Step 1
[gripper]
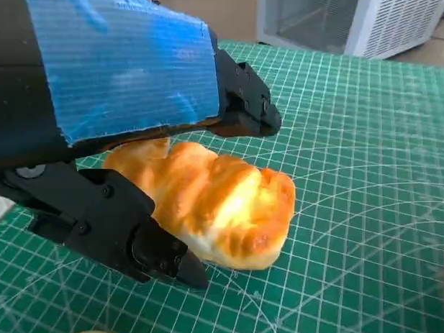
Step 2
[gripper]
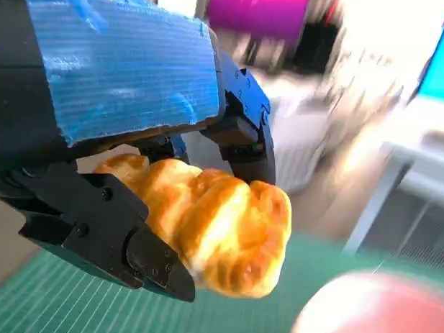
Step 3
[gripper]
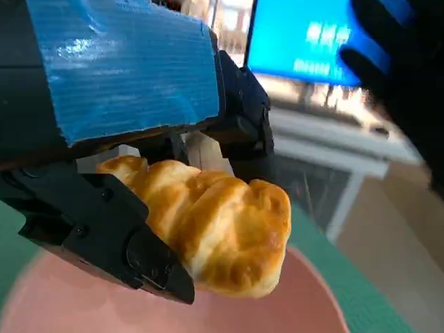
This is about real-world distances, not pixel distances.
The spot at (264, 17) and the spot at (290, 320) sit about 42 inches from each other.
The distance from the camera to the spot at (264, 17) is 41 inches.
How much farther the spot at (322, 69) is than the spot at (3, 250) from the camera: 30 inches.
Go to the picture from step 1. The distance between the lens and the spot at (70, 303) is 6 inches.
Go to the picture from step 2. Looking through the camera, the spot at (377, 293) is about 8 inches away.
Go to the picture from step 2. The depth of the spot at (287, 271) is 13 inches.
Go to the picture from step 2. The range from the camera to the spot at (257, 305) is 11 inches.
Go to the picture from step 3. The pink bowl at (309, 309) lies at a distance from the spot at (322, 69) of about 40 inches.
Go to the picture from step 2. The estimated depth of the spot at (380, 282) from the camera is 8 inches.
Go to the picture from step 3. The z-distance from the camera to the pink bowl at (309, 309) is 8 inches.
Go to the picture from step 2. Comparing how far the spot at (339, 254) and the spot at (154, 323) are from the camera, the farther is the spot at (339, 254).
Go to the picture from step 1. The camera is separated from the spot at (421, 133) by 9 inches.
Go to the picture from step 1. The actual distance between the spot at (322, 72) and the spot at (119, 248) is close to 10 inches.
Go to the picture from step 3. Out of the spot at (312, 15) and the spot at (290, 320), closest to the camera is the spot at (290, 320).
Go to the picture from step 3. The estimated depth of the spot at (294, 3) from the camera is 40 inches.
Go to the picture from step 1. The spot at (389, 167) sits 8 inches from the camera.
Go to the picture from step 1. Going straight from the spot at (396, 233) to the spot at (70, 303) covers 7 inches.
